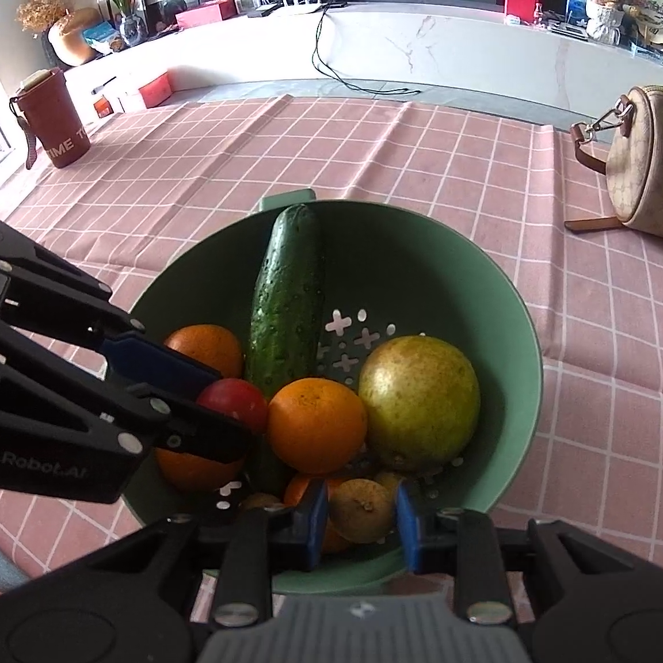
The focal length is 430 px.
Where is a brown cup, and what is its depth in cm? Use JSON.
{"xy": [48, 110], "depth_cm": 38.8}
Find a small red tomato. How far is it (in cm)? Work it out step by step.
Pixel: (237, 398)
Endpoints: (208, 385), (267, 416)
Apparent size = √((267 - 208)² + (416 - 385)²) = 67 px
Physical size ≈ 2.7 cm
Distance = focal length · physical size / apparent size = 430 · 2.7 / 67 = 17.3 cm
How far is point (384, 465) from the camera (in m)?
0.190
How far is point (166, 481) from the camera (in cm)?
18.0
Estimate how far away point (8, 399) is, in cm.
7.1
